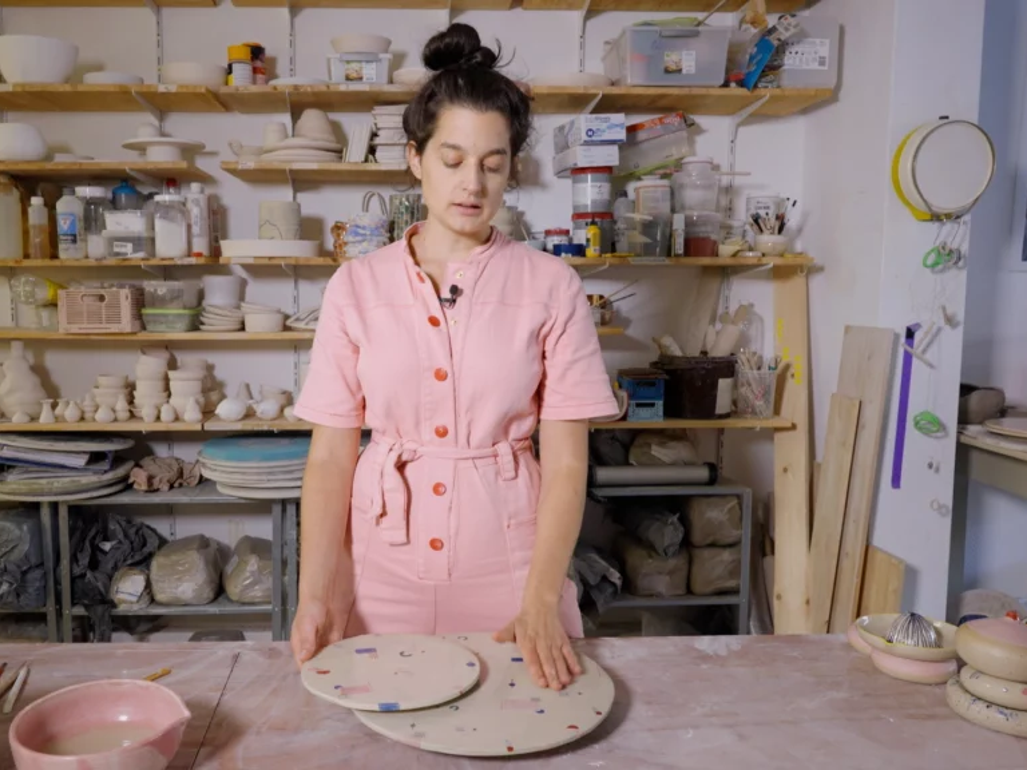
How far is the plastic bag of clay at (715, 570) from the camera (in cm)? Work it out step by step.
Edge pixels: (689, 570), (741, 570)
Actual span ~ 18.6 cm
Span in the image = 741 - 689 = 52 px
Focal length ~ 810 px
Distance = focal length * actual span / span in the image = 810 * 18.6 / 52 = 289.7 cm
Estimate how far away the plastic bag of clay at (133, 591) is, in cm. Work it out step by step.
Edge pixels: (130, 567), (130, 610)
Actual span ~ 15.5 cm
Span in the image = 610 - 567 = 43 px
Distance = focal length * actual span / span in the image = 810 * 15.5 / 43 = 292.0 cm
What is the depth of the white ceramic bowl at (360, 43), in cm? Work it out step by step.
Edge pixels: (330, 43), (391, 44)
Actual span ~ 20.8 cm
Span in the image = sqrt((391 - 330)**2 + (44 - 43)**2) = 61 px
Distance = focal length * actual span / span in the image = 810 * 20.8 / 61 = 276.2 cm
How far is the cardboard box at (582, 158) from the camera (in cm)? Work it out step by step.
Edge pixels: (553, 163), (619, 152)
Actual span ~ 23.7 cm
Span in the image = sqrt((619 - 553)**2 + (163 - 152)**2) = 67 px
Distance = focal length * actual span / span in the image = 810 * 23.7 / 67 = 286.5 cm
